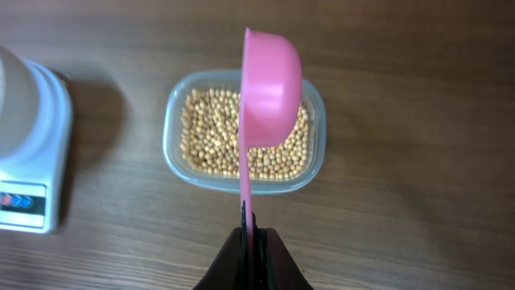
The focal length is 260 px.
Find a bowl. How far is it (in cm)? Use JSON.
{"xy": [224, 79], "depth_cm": 26.8}
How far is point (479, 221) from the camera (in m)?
0.291
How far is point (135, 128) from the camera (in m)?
0.343
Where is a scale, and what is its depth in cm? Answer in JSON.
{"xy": [33, 168], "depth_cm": 32.3}
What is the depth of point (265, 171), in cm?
28.1
